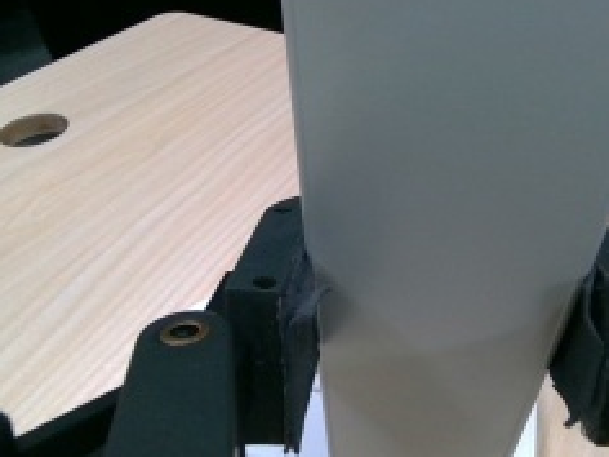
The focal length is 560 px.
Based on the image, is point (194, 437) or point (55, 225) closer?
point (194, 437)

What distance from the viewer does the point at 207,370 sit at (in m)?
0.066

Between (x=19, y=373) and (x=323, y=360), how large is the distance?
0.234 m

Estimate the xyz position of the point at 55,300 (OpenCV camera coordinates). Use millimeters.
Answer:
(-131, 38, 318)

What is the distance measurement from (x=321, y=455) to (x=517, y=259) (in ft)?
0.606

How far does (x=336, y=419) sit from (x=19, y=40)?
2400 millimetres

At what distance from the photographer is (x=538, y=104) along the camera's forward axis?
6.1 cm

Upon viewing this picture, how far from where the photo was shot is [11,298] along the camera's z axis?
321mm

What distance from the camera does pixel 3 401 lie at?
10.72 inches

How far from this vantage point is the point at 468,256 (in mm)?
77

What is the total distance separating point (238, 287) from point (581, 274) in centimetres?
4.8

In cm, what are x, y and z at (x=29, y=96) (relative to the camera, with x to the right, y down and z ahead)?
(-22.8, -11.1, 50.0)

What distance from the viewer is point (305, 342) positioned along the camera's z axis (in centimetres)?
8.8

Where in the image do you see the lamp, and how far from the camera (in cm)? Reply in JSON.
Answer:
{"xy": [478, 163], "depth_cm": 6.7}

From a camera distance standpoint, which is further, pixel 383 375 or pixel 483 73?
pixel 383 375

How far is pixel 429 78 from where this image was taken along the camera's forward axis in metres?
0.062

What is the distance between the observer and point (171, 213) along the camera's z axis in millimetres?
370
